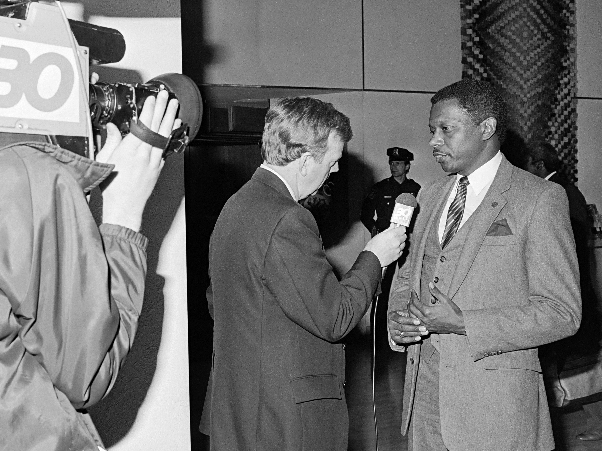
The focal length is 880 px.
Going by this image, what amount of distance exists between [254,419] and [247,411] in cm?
3

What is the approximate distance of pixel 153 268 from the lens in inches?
99.1

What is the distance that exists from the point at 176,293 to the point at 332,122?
27.5 inches

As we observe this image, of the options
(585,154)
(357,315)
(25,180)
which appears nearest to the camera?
(25,180)

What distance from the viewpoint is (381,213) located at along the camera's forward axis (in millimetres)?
7257

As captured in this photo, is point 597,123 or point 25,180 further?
point 597,123

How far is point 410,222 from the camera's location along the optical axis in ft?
8.02

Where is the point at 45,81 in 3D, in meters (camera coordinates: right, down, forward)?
(-0.35, -0.20, 1.19)

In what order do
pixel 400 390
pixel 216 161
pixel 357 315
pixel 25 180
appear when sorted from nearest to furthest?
pixel 25 180, pixel 357 315, pixel 400 390, pixel 216 161

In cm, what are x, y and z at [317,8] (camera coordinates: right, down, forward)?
(15, -191, 775)

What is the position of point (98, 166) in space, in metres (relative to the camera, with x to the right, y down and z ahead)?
(-0.29, -0.08, 1.23)

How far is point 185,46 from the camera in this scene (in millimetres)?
7648

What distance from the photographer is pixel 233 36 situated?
7.26 m

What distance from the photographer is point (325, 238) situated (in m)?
8.04

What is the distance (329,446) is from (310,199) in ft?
15.5

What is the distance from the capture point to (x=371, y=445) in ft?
16.0

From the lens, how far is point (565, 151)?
9.49 meters

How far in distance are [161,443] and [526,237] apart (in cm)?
116

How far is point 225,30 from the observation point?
7211 mm

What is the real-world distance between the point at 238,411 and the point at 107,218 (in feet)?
3.64

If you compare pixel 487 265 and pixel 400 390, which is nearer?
pixel 487 265

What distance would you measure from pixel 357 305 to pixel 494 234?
1.39ft

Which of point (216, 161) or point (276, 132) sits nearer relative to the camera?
point (276, 132)
